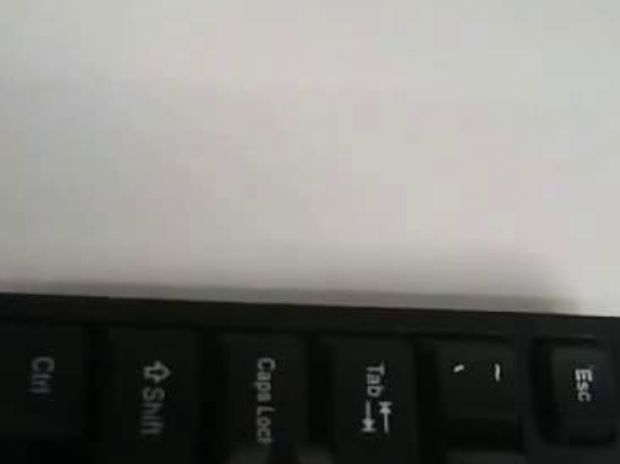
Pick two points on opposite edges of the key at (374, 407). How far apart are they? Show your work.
True span ≈ 1.5 cm
Opposite edges: (333, 409), (416, 406)
Apparent span = √((416 − 333)² + (409 − 406)²) = 83 px
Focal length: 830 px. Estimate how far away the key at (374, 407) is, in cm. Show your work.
Depth = focal length × true span / apparent span = 830 × 1.5 / 83 = 15.0 cm
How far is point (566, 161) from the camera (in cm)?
18.8
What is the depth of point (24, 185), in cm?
16.8
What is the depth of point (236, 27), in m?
0.187
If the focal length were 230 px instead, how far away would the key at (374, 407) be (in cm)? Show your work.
Depth = focal length × true span / apparent span = 230 × 1.5 / 83 = 4.2 cm
